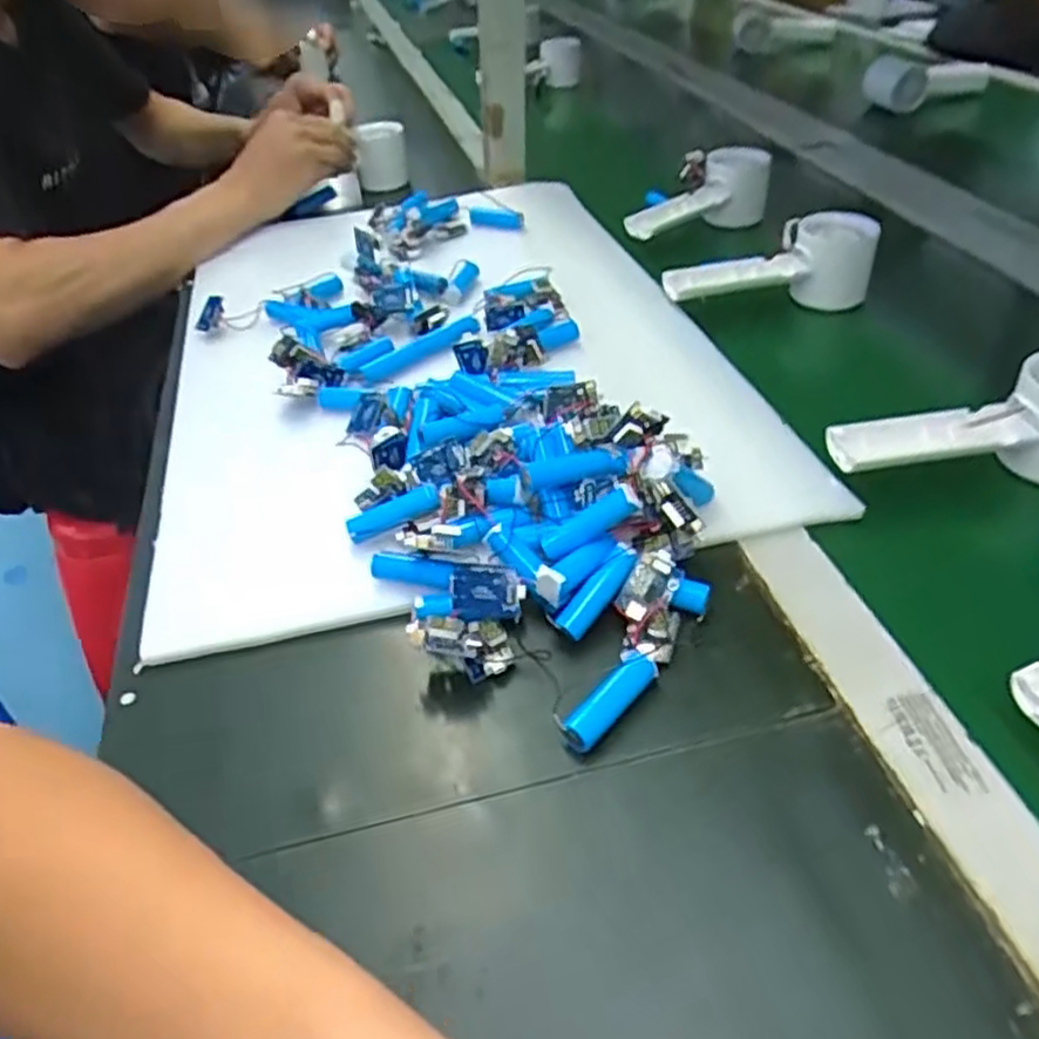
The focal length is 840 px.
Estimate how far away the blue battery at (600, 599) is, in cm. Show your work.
Edges: (636, 551), (562, 633)
Physical size ≈ 5.1 cm
Size in the image = √((636 − 562)² + (633 − 551)²) = 110 px
Depth = focal length × physical size / size in the image = 840 × 5.1 / 110 = 38.9 cm
